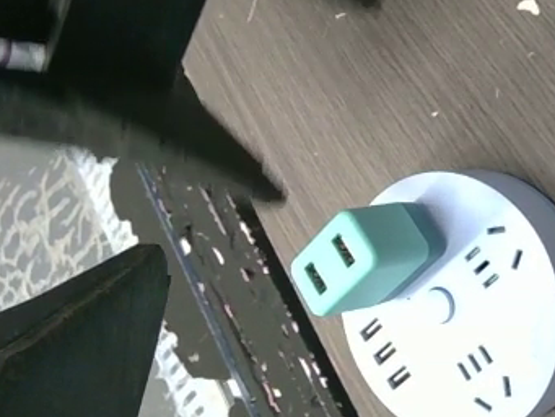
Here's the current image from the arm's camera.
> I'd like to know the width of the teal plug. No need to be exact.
approx. 59 millimeters
